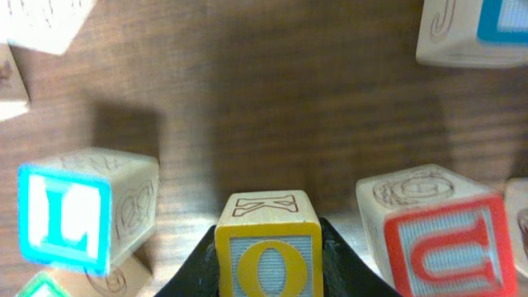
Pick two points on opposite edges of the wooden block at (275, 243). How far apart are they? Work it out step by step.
Actual size: about 3.1 cm
Opposite edges: (215, 245), (321, 242)
Size in pixels = sqrt((321 - 215)^2 + (245 - 242)^2) = 106 px
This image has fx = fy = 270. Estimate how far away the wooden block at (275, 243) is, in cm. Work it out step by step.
Depth = focal length * actual size / size in pixels = 270 * 3.1 / 106 = 7.9 cm
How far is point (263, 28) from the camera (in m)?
0.09
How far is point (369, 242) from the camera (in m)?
0.09
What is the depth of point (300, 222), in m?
0.08
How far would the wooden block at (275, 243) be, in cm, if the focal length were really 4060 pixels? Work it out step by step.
Depth = focal length * actual size / size in pixels = 4060 * 3.1 / 106 = 118.7 cm
